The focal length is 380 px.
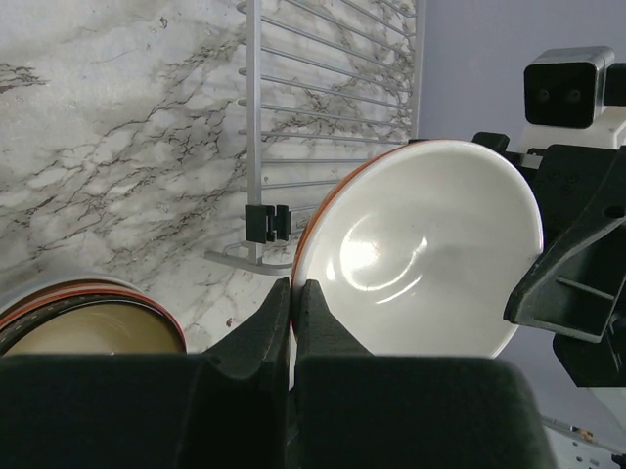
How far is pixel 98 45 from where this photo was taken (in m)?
0.26

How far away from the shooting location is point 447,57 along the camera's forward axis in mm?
640

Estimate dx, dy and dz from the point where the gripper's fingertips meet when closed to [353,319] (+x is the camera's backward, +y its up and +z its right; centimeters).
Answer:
(-3.3, -1.9, 2.4)

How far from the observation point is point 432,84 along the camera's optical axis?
66.8 centimetres

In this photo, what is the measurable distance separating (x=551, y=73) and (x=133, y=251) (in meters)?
0.32

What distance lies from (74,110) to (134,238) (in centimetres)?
10.1

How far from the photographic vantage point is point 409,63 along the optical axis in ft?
2.03

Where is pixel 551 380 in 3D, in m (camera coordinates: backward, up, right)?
(-0.660, -0.246, 0.409)

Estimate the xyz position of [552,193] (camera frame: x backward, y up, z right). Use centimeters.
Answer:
(-22.3, 2.7, 13.8)

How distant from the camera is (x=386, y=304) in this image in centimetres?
19.2

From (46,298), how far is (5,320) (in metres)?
0.02

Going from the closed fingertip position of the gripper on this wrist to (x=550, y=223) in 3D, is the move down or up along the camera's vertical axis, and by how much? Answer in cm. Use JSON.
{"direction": "up", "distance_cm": 2.8}

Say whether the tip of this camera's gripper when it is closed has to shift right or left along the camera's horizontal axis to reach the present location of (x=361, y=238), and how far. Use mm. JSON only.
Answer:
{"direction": "right", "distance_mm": 28}

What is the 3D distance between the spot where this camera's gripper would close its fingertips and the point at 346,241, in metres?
0.04

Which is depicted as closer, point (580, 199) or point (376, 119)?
point (580, 199)

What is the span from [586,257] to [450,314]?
77 millimetres

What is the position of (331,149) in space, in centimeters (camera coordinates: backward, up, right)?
(-48.9, 11.4, 1.9)

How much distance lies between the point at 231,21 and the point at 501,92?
0.46 metres

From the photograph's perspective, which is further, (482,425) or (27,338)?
(27,338)

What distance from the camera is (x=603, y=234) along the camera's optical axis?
177 millimetres

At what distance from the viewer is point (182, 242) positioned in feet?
1.12

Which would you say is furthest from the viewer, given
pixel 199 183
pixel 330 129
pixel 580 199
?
pixel 330 129

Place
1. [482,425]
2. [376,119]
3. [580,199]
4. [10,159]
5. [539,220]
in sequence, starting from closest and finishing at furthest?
[482,425] → [539,220] → [580,199] → [10,159] → [376,119]

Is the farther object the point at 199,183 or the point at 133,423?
the point at 199,183

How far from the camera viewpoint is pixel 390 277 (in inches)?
7.56

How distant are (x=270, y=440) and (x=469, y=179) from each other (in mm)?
136

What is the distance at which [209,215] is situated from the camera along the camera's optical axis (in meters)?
0.36
